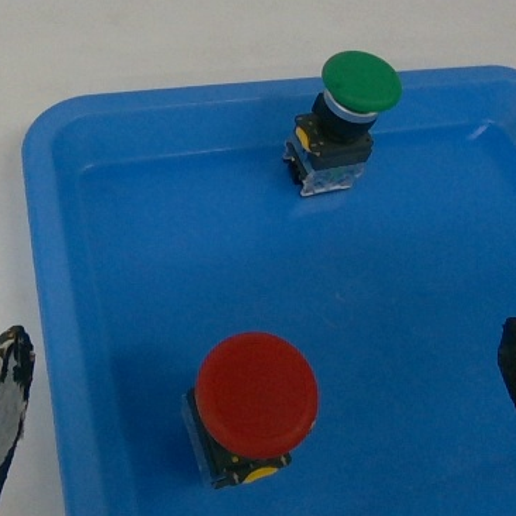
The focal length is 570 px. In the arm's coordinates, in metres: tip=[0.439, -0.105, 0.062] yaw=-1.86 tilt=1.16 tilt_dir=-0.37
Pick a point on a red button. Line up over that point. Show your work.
Red button: pixel (254, 395)
Spot straight below the gripper: (180, 491)
Offset right in the picture ≈ 0.015 m
Offset up in the picture ≈ 0.016 m
Picture right, in the arm's axes = (cos(yaw), sin(yaw)) = (cos(-1.86), sin(-1.86)) = (-0.285, -0.958)
Picture up, in the arm's axes = (-sin(yaw), cos(yaw)) = (0.958, -0.285)
Move = offset right × picture right + offset up × picture up = 0.015 × (-0.285, -0.958) + 0.016 × (0.958, -0.285) = (0.011, -0.019) m
Target = tip + move = (0.439, -0.105) + (0.011, -0.019) = (0.450, -0.124) m
Distance to move = √(0.011² + (-0.019)²) = 0.022 m
Lined up before the move (within 0.02 m)? 0.022 ≥ 0.02, so no
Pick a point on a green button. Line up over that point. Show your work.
Green button: pixel (361, 82)
Spot straight below the gripper: (180, 491)
Offset right in the picture ≈ 0.074 m
Offset up in the picture ≈ 0.166 m
Picture right, in the arm's axes = (cos(yaw), sin(yaw)) = (cos(-1.86), sin(-1.86)) = (-0.285, -0.958)
Picture up, in the arm's axes = (-sin(yaw), cos(yaw)) = (0.958, -0.285)
Move = offset right × picture right + offset up × picture up = 0.074 × (-0.285, -0.958) + 0.166 × (0.958, -0.285) = (0.138, -0.118) m
Target = tip + move = (0.439, -0.105) + (0.138, -0.118) = (0.577, -0.223) m
Distance to move = √(0.138² + (-0.118)²) = 0.182 m
Lined up before the move (within 0.02 m)? 0.182 ≥ 0.02, so no
